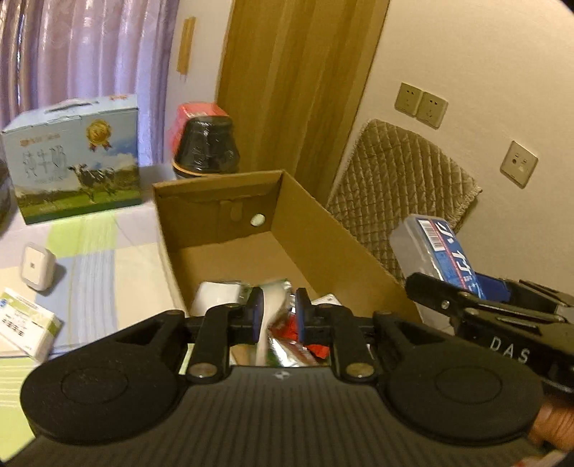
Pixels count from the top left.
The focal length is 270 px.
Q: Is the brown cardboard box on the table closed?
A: No, its top is open and you can see items inside.
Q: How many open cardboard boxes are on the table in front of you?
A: Just one
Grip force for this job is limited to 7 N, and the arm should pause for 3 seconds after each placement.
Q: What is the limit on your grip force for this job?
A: My grip force is limited to 7 N.
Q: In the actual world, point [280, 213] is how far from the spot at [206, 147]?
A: about 17.1 cm
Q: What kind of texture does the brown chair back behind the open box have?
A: It has a quilted, criss-cross diamond texture.
